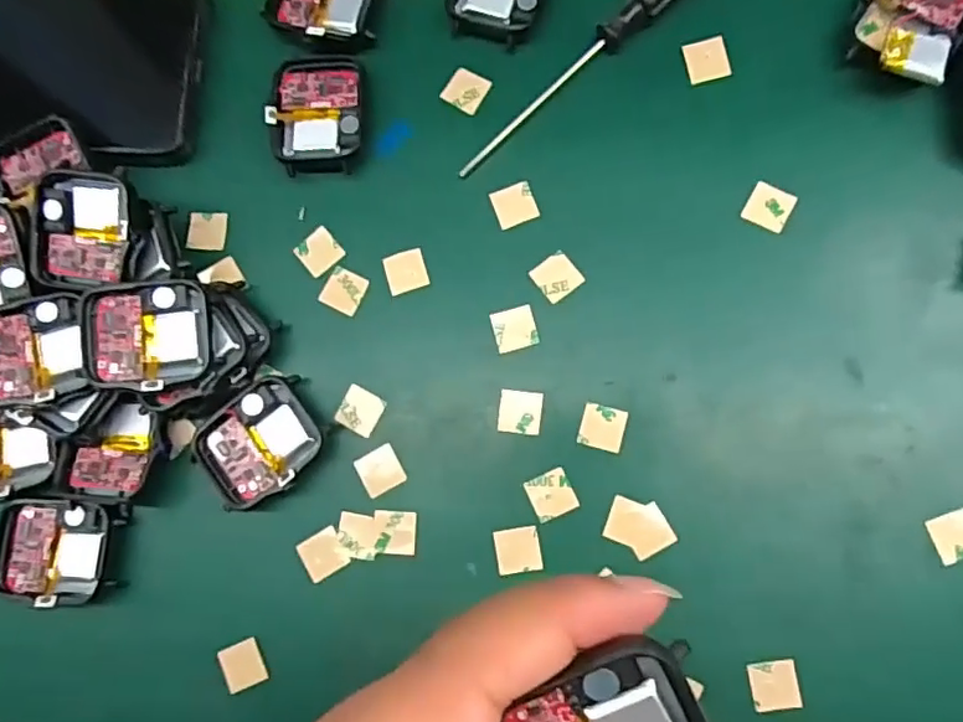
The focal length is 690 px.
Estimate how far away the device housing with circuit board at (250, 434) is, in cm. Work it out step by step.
Opposite edges: (207, 473), (309, 412)
Real size: about 4.4 cm
Apparent size = sqrt((309 - 207)^2 + (473 - 412)^2) = 119 px
Distance = focal length * real size / apparent size = 690 * 4.4 / 119 = 25.5 cm
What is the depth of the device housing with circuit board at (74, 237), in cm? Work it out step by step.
Opposite edges: (80, 170), (80, 291)
Real size: about 4.4 cm
Apparent size = 291 - 170 = 121 px
Distance = focal length * real size / apparent size = 690 * 4.4 / 121 = 25.1 cm
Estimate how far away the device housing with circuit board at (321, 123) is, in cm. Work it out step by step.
Opposite edges: (314, 57), (314, 171)
Real size: about 4.5 cm
Apparent size = 171 - 57 = 114 px
Distance = focal length * real size / apparent size = 690 * 4.5 / 114 = 27.2 cm
